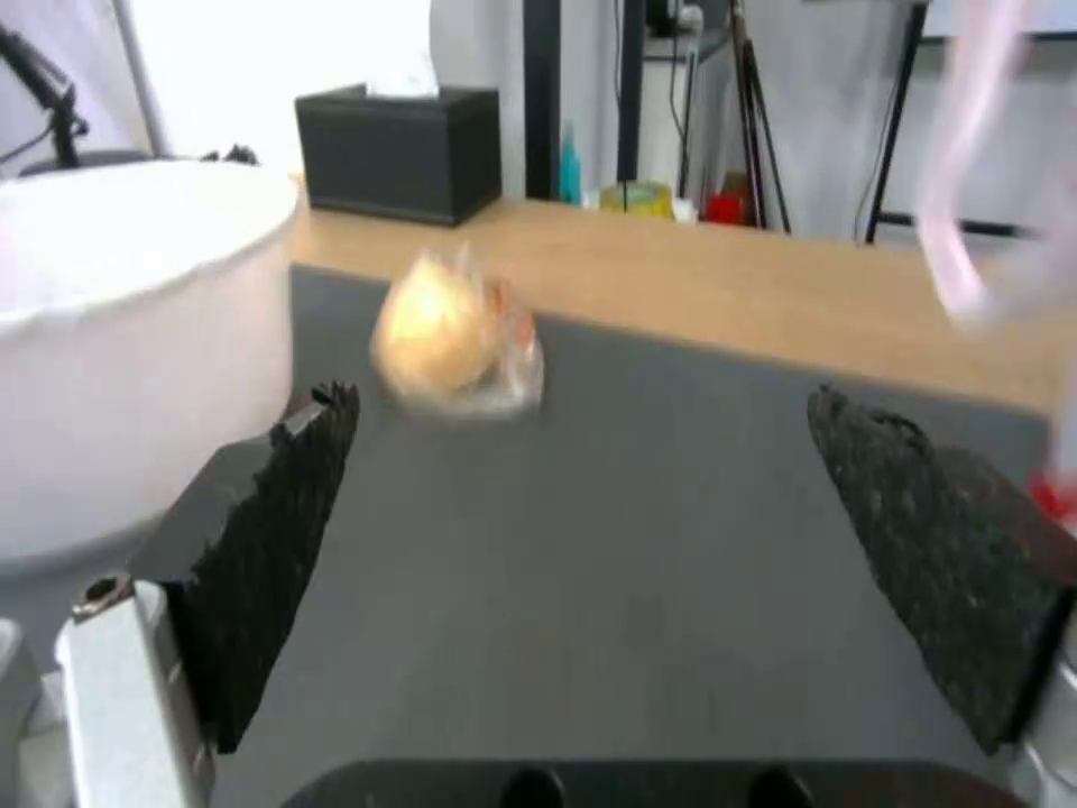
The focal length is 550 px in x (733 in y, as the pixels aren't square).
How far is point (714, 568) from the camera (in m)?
0.263
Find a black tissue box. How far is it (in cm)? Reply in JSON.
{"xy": [405, 158], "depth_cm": 58.9}
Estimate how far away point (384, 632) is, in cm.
24.1
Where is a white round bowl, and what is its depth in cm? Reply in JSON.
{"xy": [147, 295], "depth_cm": 22.8}
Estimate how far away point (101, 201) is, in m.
0.375
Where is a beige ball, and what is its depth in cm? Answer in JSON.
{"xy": [435, 334], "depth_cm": 33.6}
